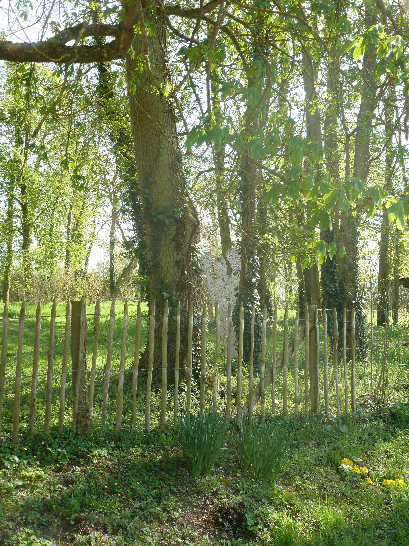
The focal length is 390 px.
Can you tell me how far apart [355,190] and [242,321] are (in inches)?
99.7

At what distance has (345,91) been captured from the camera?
5.52 metres

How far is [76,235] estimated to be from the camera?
24.2 metres

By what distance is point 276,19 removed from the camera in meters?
5.97

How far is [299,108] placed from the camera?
5.81m

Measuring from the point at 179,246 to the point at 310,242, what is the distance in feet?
7.74

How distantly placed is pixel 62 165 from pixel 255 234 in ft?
10.6

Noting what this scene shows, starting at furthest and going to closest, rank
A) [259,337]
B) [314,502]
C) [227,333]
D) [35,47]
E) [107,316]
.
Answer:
[107,316] > [259,337] > [227,333] > [35,47] > [314,502]

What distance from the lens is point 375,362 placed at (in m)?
8.23

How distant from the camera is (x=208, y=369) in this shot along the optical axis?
242 inches

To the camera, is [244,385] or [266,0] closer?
[266,0]

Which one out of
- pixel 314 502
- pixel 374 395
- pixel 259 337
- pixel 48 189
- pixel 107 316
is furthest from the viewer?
pixel 48 189

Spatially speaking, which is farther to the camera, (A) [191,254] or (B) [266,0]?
(A) [191,254]

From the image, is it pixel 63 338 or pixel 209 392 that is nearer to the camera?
pixel 209 392

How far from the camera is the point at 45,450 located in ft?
12.3

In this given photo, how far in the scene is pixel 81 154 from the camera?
37.0 ft

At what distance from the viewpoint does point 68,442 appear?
3941mm

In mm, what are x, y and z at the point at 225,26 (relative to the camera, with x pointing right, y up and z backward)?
(270, 3177, -5051)

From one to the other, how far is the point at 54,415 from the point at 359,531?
139 inches

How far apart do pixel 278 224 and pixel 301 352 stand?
3262 mm

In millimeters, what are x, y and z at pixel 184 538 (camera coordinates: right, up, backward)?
(-141, -1862, -2744)

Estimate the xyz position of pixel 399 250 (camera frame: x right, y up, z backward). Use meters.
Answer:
(4.13, 0.47, -8.28)

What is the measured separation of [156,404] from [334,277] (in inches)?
241
